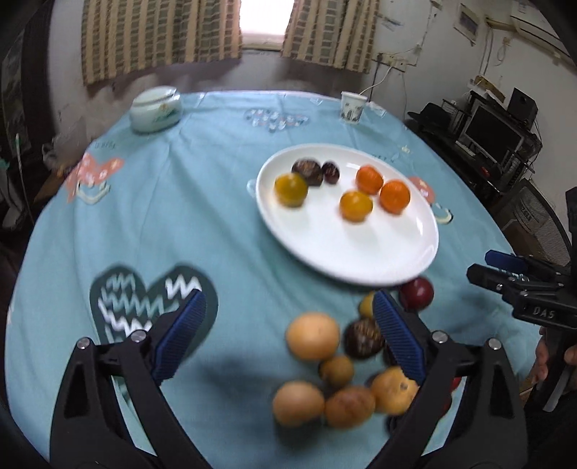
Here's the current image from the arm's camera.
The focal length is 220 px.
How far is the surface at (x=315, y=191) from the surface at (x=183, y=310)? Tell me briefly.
Around 25.5 cm.
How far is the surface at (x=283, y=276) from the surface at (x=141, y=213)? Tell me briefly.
Around 20.4 cm.
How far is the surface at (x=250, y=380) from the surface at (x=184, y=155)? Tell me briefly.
Around 35.0 cm.
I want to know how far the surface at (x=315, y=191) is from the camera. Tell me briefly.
I'd estimate 31.1 cm.
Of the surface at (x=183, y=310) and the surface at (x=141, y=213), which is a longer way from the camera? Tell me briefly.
the surface at (x=141, y=213)
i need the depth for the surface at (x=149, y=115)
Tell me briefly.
It's roughly 36.1 cm from the lens.
